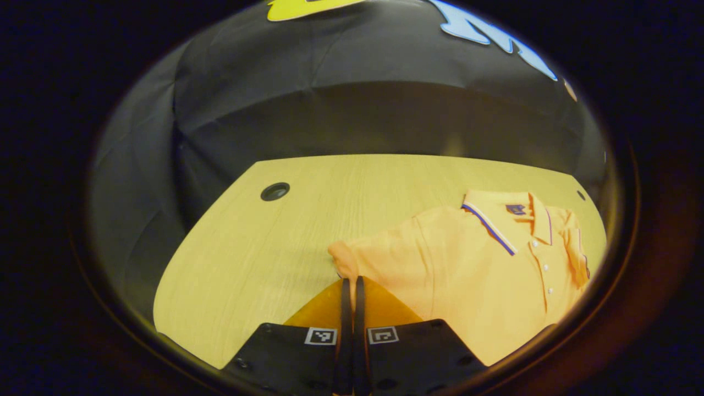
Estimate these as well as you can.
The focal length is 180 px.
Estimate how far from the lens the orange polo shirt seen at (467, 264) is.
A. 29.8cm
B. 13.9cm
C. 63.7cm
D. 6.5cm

B.

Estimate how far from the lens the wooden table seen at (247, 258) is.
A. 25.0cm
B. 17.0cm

B.

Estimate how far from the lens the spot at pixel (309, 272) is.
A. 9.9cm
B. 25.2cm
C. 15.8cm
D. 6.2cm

C.

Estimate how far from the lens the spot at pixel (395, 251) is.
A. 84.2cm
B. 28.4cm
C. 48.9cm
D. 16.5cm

D.

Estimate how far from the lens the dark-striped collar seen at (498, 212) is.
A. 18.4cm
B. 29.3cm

A.

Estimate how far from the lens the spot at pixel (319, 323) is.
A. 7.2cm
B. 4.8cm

A.

